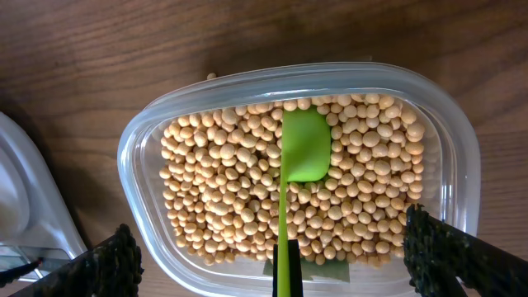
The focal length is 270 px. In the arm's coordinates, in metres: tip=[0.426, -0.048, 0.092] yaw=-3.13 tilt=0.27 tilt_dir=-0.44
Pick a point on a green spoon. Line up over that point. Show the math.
Green spoon: at (305, 156)
Going straight down, the gripper lands at: (285, 184)
Offset right in the picture ≈ 0.010 m
Offset up in the picture ≈ 0.018 m
Picture right, in the arm's axes = (cos(yaw), sin(yaw)) = (cos(-3.13), sin(-3.13)) = (-1.000, -0.012)
Picture up, in the arm's axes = (-sin(yaw), cos(yaw)) = (0.012, -1.000)
Move = offset right × picture right + offset up × picture up = 0.010 × (-1.000, -0.012) + 0.018 × (0.012, -1.000) = (-0.010, -0.018) m
Target = tip + move = (0.426, -0.048) + (-0.010, -0.018) = (0.416, -0.066) m
Distance to move = √((-0.010)² + (-0.018)²) = 0.021 m
Lined up before moving (within 0.02 m)? 0.021 ≥ 0.02, so no
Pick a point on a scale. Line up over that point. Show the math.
Scale: at (39, 234)
Going straight down, the gripper lands at: (285, 184)
Offset right in the picture ≈ -0.252 m
Offset up in the picture ≈ -0.102 m
Picture right, in the arm's axes = (cos(yaw), sin(yaw)) = (cos(-3.13), sin(-3.13)) = (-1.000, -0.012)
Picture up, in the arm's axes = (-sin(yaw), cos(yaw)) = (0.012, -1.000)
Move = offset right × picture right + offset up × picture up = -0.252 × (-1.000, -0.012) + (-0.102) × (0.012, -1.000) = (0.251, 0.105) m
Target = tip + move = (0.426, -0.048) + (0.251, 0.105) = (0.677, 0.057) m
Distance to move = √(0.251² + 0.105²) = 0.272 m
Lined up before moving (within 0.02 m)? 0.272 ≥ 0.02, so no
